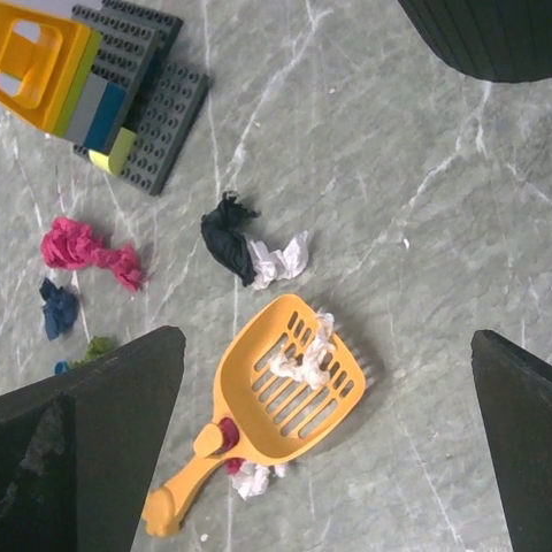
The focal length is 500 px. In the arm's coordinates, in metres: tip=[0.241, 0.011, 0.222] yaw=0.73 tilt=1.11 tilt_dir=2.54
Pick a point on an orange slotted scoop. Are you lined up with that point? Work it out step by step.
Orange slotted scoop: at (285, 414)
Spot straight below the gripper: (477, 353)
Error right in the image ≈ -0.151 m
Error up in the image ≈ -0.046 m
Image right, in the arm's axes = (cos(yaw), sin(yaw)) = (cos(0.73), sin(0.73)) = (0.745, 0.667)
Image up, in the arm's axes = (-sin(yaw), cos(yaw)) = (-0.667, 0.745)
Move = error right × image right + error up × image up = -0.151 × (0.745, 0.667) + (-0.046) × (-0.667, 0.745) = (-0.082, -0.135) m
Goal = tip + move = (0.241, 0.011) + (-0.082, -0.135) = (0.159, -0.124) m
Distance to move = √((-0.082)² + (-0.135)²) = 0.158 m
Lined up (within 0.02 m)? 0.158 ≥ 0.02, so no
